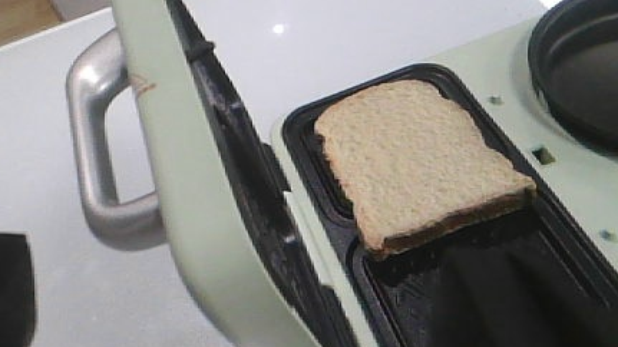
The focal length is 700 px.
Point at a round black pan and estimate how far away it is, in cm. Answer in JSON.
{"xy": [610, 48], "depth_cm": 50.6}
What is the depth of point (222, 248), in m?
0.250
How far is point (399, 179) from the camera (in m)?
0.452
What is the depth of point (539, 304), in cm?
9.0
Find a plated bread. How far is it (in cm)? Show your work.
Pixel: (412, 162)
Edge pixels: (345, 190), (479, 131)
Size in the image = √((479 − 345)² + (190 − 131)²) = 146 px
Actual size ≈ 9.6 cm
Distance = focal length × actual size / size in the image = 700 × 9.6 / 146 = 46.0 cm
